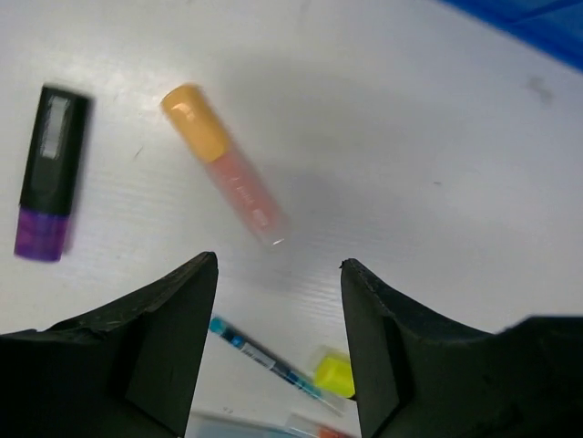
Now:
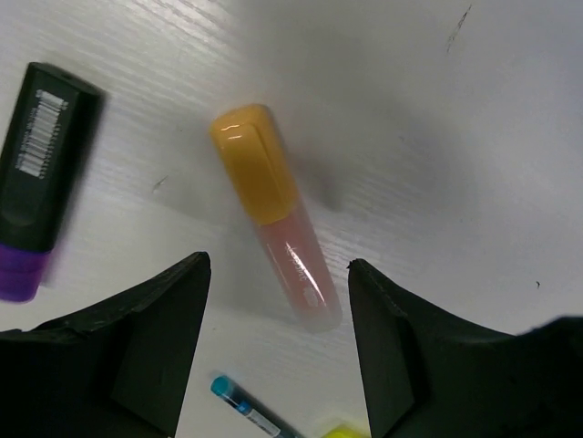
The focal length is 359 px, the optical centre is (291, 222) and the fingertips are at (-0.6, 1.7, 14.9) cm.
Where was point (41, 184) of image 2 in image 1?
[57, 164]
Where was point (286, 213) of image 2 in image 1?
[222, 149]
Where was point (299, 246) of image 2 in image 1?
[240, 177]
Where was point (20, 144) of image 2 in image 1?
[41, 137]
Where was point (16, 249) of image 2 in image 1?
[45, 213]
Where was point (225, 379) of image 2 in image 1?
[218, 319]
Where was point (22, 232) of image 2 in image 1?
[47, 201]
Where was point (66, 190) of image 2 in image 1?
[74, 167]
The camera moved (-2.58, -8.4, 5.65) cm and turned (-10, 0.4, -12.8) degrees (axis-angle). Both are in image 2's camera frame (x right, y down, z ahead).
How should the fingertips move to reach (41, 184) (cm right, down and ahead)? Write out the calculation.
In image 1: (57, 164)
Lens distortion: small
Corrected for the turn = (57, 164) rotated by (10, -0.4, 12.8) degrees = (67, 42)
Parallax in y = 42 − 184 = -142 px
Pixels from centre = 42 − 222 = -180 px
Depth = (focal length × move down − pixels from centre × move ahead) / parallax = (359 × (-8.4) − (-180) × 5.65) / (-142) = (-3015.6 − (-1017)) / (-142) = -1998.6 / (-142) = 14.1 cm
Right of the camera ≈ -10.0 cm
Down from the camera ≈ -1.5 cm
Offset = (right, down, depth) − fingertips = (-10.0, -1.5, 14.1) − (-0.6, 1.7, 14.9) = (-9.4, -3.2, -0.8) cm
Between the fingers? no
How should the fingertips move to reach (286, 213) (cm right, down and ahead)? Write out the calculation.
In image 1: (222, 149)
Lens distortion: small
Corrected for the turn = (222, 149) rotated by (10, -0.4, 12.8) degrees = (242, 66)
Parallax in y = 66 − 213 = -147 px
Pixels from centre = 66 − 222 = -156 px
Depth = (focal length × move down − pixels from centre × move ahead) / parallax = (359 × (-8.4) − (-156) × 5.65) / (-147) = (-3015.6 − (-881.4)) / (-147) = -2134.2 / (-147) = 14.5 cm
Right of the camera = (x − centre x) × depth / focal length = (286 − 291) × 14.5 / 359 = -0.2 cm
Down from the camera = (y − centre y) × depth / focal length = (213 − 222) × 14.5 / 359 = -0.4 cm
Offset = (right, down, depth) − fingertips = (-0.2, -0.4, 14.5) − (-0.6, 1.7, 14.9) = (0.4, -2.1, -0.4) cm
Between the fingers? maybe
